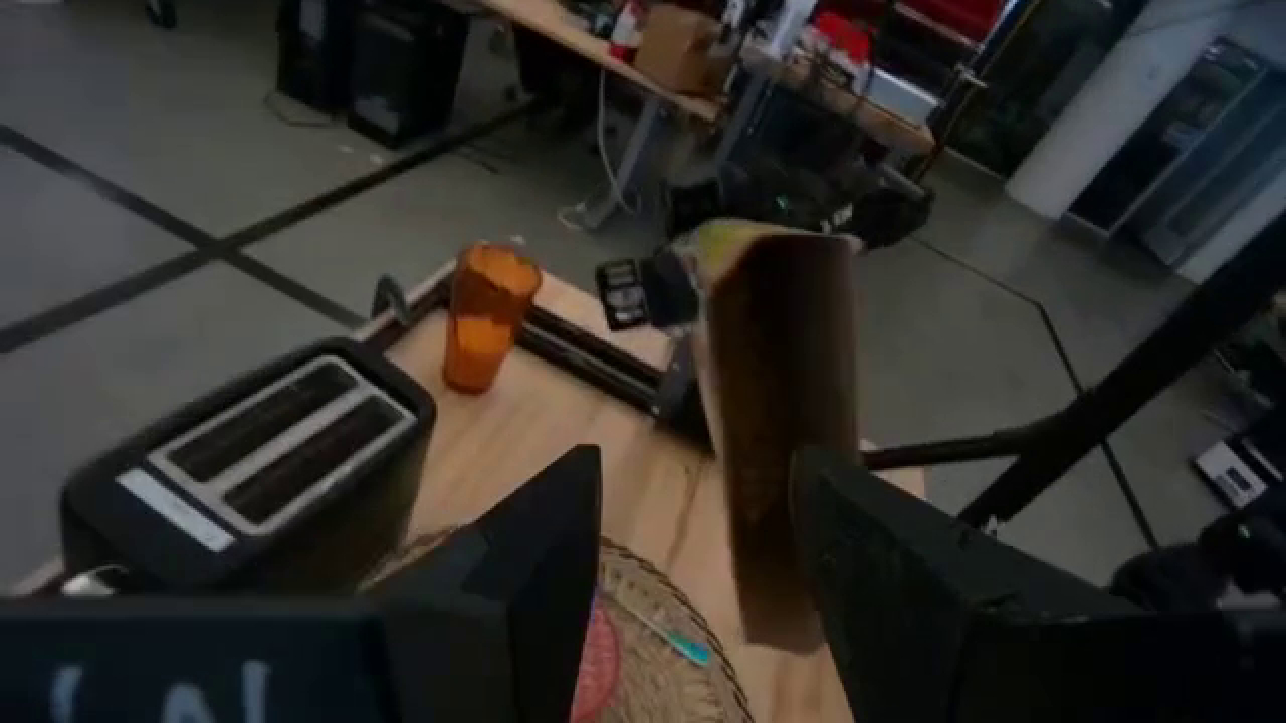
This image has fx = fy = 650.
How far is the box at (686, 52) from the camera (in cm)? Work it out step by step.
Real size ≈ 37.6 cm
Edge pixels: (640, 38), (729, 65)
Apparent size = √((729 − 640)² + (65 − 38)²) = 93 px
Depth = focal length × real size / apparent size = 650 × 37.6 / 93 = 262.8 cm
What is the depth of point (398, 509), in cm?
53.2
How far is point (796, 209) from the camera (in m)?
0.64
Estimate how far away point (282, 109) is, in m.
2.78
